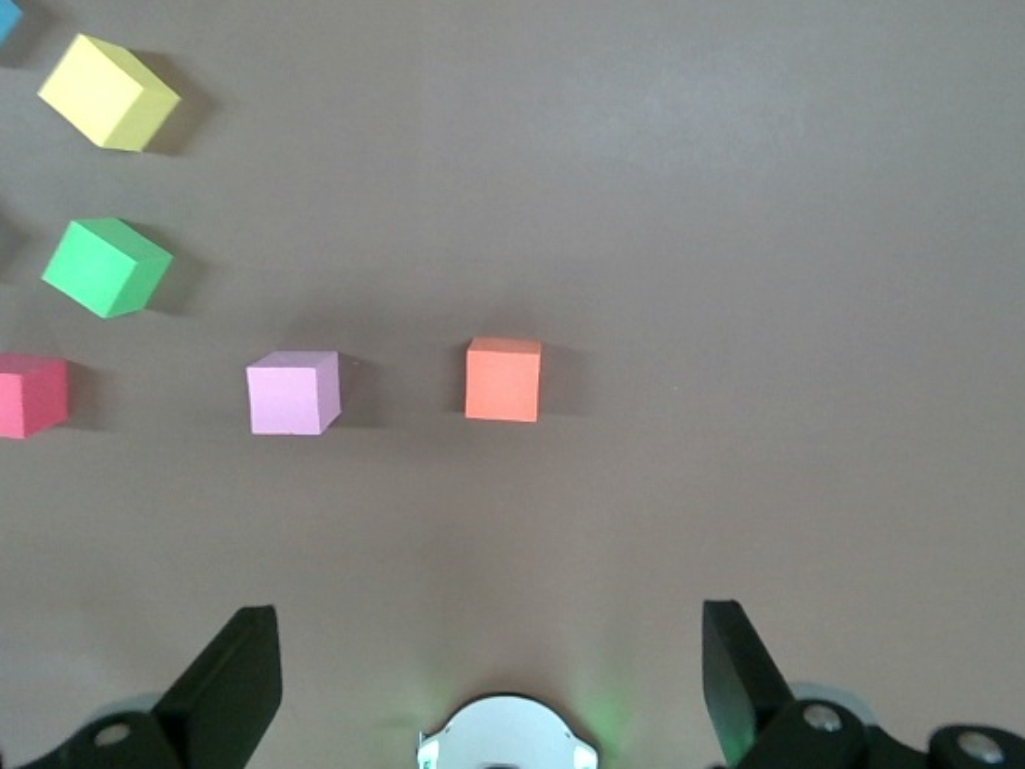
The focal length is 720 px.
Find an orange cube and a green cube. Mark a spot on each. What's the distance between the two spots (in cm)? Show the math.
Orange cube: pixel (504, 364), depth ≈ 60.9 cm
Green cube: pixel (108, 266), depth ≈ 59.6 cm
Difference across the image ≈ 34.0 cm
Depth difference = 60.9 − 59.6 = 1.3 cm
Total distance = √(difference across the image² + depth difference²) = √(34.0² + 1.3²) = 34.0 cm
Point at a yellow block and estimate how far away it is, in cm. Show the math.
Position in the image: (116, 101)
Edge pixels: (81, 130), (136, 58)
Apparent size = √((136 − 81)² + (130 − 58)²) = 91 px
Physical size ≈ 7.5 cm
Distance from the camera = focal length × physical size ÷ apparent size = 720 × 7.5 ÷ 91 = 59.3 cm
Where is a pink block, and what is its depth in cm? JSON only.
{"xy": [8, 396], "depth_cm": 62.1}
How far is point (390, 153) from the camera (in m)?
0.630
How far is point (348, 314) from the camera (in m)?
0.663
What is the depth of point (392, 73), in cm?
61.5
